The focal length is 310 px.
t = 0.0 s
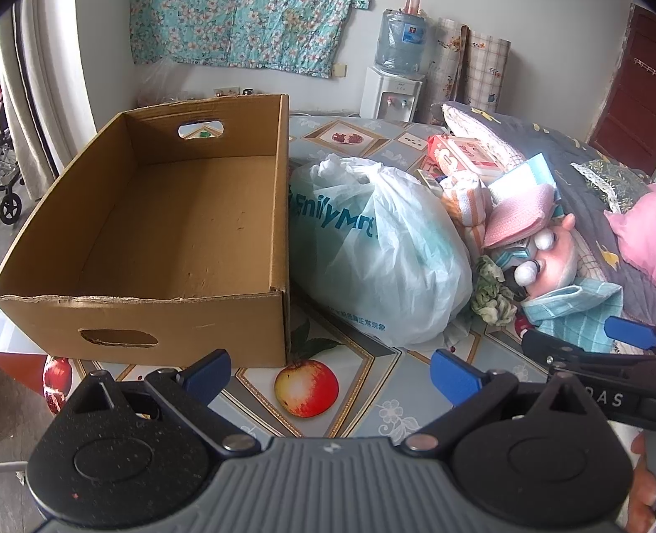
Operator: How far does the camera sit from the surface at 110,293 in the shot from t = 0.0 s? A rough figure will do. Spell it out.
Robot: Two hundred eighty-three millimetres
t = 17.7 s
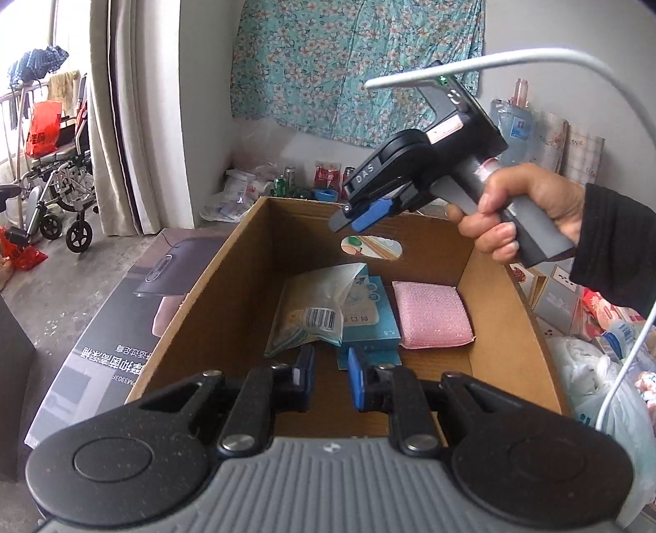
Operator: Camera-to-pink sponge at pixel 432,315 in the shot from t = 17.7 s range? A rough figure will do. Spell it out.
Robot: Three hundred fifty-one millimetres
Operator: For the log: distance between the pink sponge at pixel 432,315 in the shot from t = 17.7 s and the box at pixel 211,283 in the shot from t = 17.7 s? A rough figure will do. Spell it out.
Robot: Two hundred forty-seven millimetres
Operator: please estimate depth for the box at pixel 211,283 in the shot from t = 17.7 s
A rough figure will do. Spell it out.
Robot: Two hundred fifty-seven millimetres
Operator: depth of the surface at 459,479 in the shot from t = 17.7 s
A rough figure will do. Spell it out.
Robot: Forty-five millimetres
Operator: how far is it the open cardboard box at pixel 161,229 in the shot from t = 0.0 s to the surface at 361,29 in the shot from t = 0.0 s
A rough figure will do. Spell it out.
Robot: One thousand seven hundred fifty-four millimetres
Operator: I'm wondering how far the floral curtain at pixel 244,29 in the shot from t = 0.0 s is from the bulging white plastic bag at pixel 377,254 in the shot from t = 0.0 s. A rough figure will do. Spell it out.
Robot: One thousand seven hundred ninety-one millimetres
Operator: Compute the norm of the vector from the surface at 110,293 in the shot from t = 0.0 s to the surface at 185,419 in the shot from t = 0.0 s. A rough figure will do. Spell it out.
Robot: Three hundred one millimetres
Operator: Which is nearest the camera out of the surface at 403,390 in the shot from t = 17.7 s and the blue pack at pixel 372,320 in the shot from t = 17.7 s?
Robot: The surface at 403,390 in the shot from t = 17.7 s
